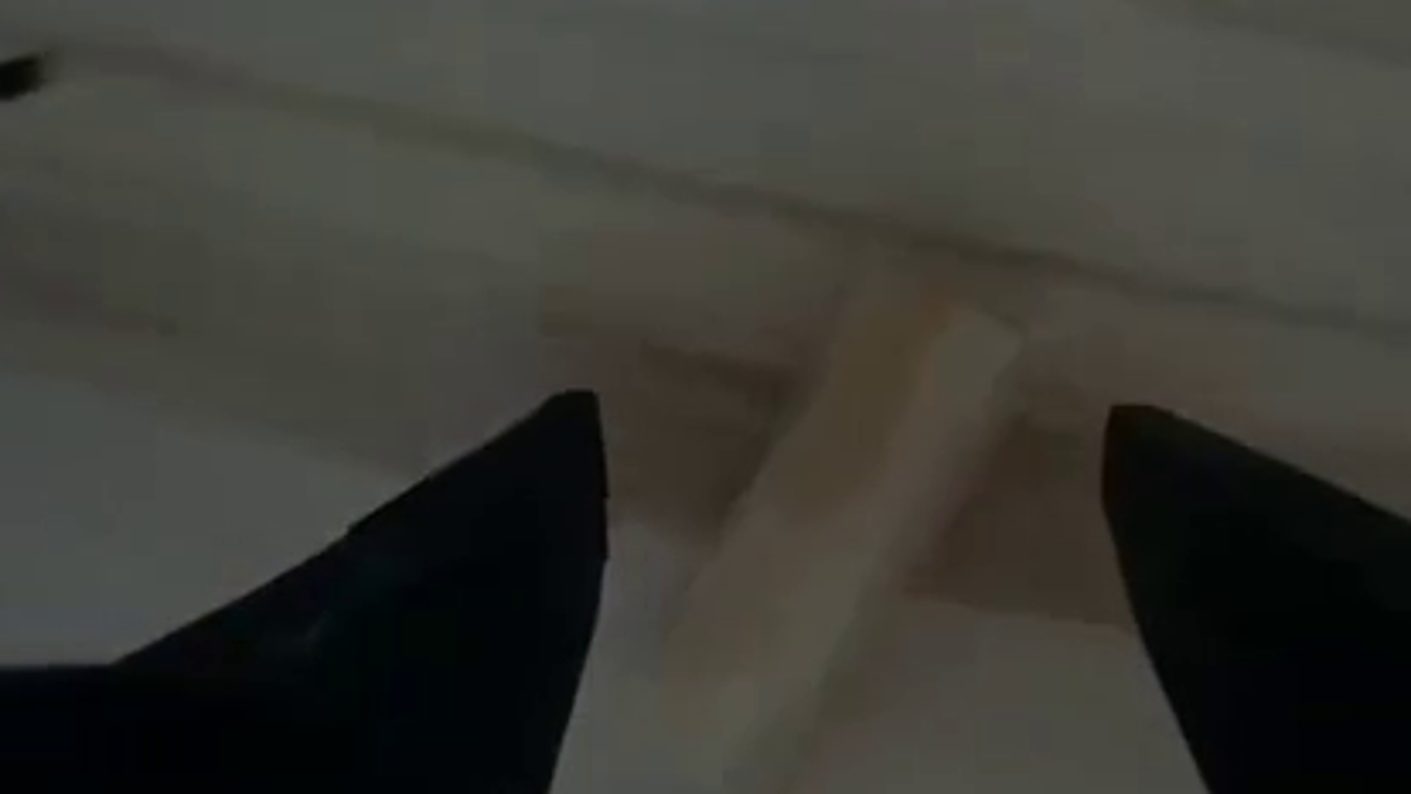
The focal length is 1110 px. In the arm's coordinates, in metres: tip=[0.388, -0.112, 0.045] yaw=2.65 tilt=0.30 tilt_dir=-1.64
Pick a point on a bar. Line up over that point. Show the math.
Bar: pixel (843, 495)
Where the gripper would land: (886, 343)
Error right in the image ≈ -0.005 m
Error up in the image ≈ -0.022 m
Image right, in the arm's axes = (cos(yaw), sin(yaw)) = (cos(2.65), sin(2.65)) = (-0.882, 0.472)
Image up, in the arm's axes = (-sin(yaw), cos(yaw)) = (-0.472, -0.882)
Move = error right × image right + error up × image up = -0.005 × (-0.882, 0.472) + (-0.022) × (-0.472, -0.882) = (0.015, 0.017) m
Target = tip + move = (0.388, -0.112) + (0.015, 0.017) = (0.403, -0.095) m
Distance to move = √(0.015² + 0.017²) = 0.023 m
Lined up to begin with (within 0.02 m)? 0.023 ≥ 0.02, so no
